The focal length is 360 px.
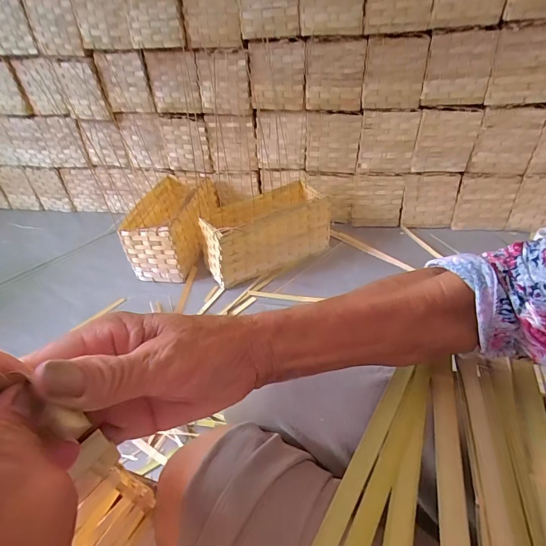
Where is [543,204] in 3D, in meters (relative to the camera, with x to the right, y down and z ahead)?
(0.917, -0.233, 1.203)

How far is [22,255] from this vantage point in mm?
1569

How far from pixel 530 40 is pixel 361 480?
1.222 meters

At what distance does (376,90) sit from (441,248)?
603mm

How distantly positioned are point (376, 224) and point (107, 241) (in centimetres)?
106.6

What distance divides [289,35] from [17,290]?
1.333 m

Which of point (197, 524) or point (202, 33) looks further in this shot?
point (202, 33)

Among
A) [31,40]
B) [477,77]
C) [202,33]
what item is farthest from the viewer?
[31,40]

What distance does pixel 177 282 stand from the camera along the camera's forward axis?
48.43 inches

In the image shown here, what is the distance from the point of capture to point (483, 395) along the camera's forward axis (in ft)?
0.996

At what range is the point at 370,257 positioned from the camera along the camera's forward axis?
4.061ft

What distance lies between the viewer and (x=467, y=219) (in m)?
1.281

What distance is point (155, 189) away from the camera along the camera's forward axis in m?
1.407

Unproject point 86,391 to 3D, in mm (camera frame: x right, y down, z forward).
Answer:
(-81, 52, 155)

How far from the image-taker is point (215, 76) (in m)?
1.290

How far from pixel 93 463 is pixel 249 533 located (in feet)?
0.366

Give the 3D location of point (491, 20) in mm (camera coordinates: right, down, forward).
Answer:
(574, -664, 933)

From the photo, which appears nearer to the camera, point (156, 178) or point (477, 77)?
point (477, 77)

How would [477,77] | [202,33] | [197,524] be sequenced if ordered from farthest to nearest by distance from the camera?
[202,33] → [477,77] → [197,524]

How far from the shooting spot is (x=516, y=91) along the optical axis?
1.041 metres

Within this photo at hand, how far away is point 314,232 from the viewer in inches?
47.97

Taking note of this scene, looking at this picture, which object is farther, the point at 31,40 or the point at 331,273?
the point at 31,40

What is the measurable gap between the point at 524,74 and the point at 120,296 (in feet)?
4.596
